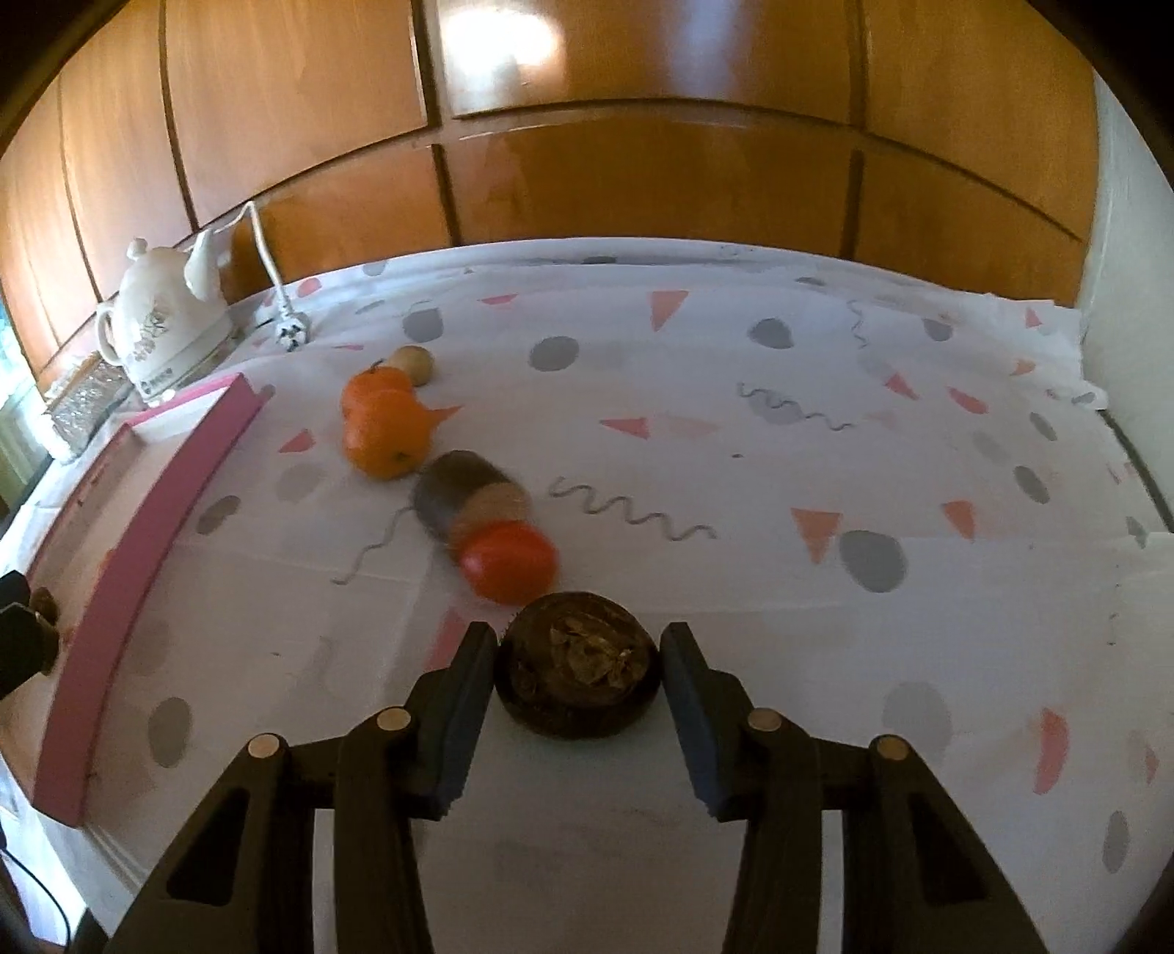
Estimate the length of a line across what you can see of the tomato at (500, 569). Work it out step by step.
Physical span ≈ 2.8 cm
Edges: (472, 589), (546, 537)
Span in pixels = sqrt((546 - 472)^2 + (589 - 537)^2) = 90 px
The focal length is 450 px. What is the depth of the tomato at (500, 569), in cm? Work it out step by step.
Distance = focal length * physical span / span in pixels = 450 * 2.8 / 90 = 14.0 cm
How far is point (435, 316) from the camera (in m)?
0.276
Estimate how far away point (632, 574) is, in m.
0.153
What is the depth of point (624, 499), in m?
0.178
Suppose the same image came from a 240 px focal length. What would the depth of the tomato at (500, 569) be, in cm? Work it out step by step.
Distance = focal length * physical span / span in pixels = 240 * 2.8 / 90 = 7.5 cm
